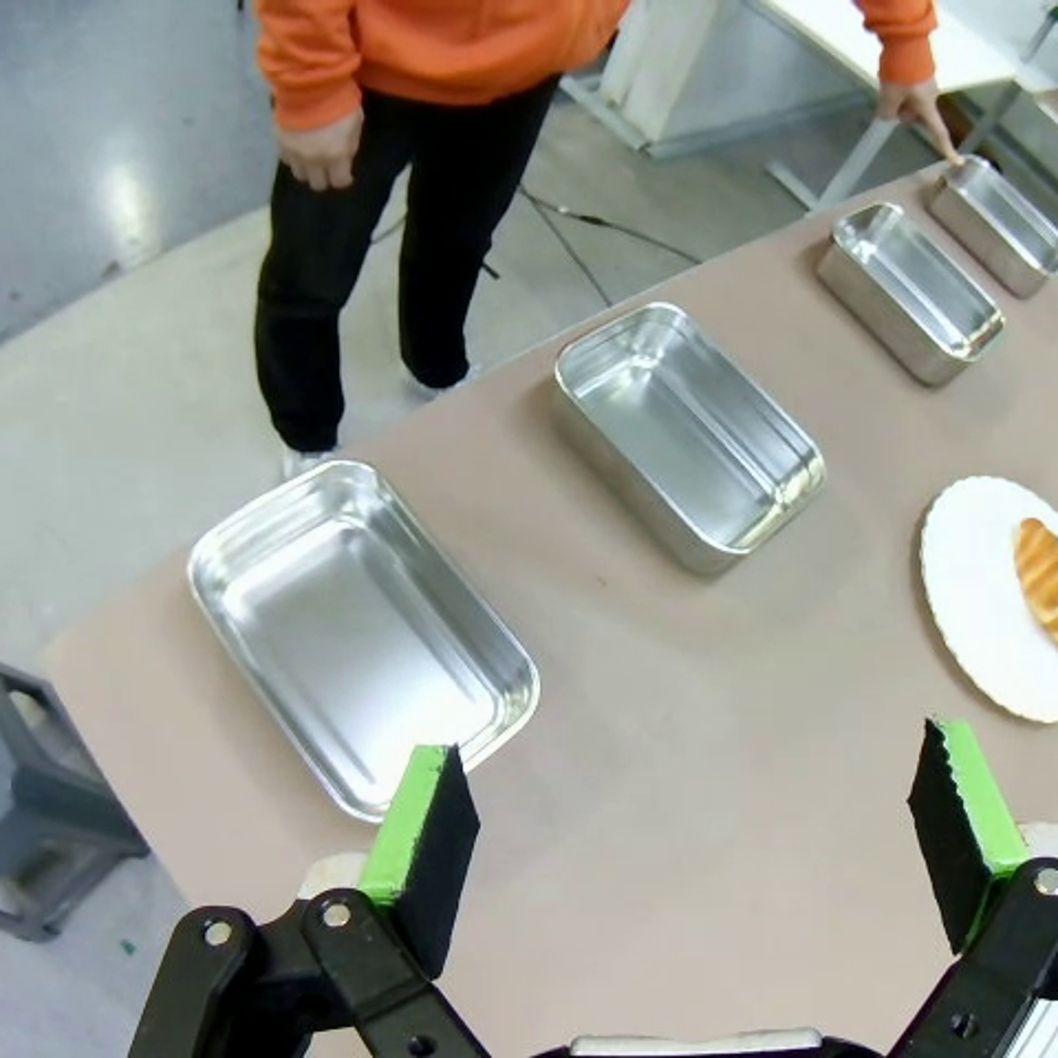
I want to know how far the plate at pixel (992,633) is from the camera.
About 60.5cm
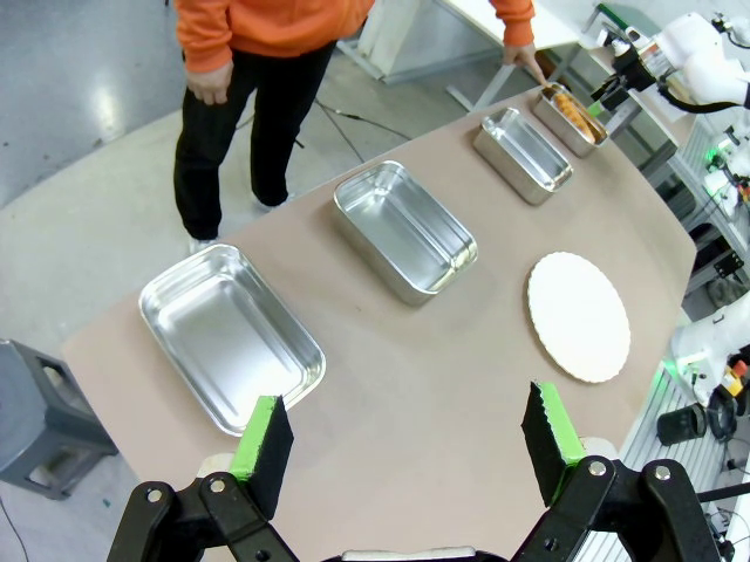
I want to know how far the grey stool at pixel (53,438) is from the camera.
About 67.1cm
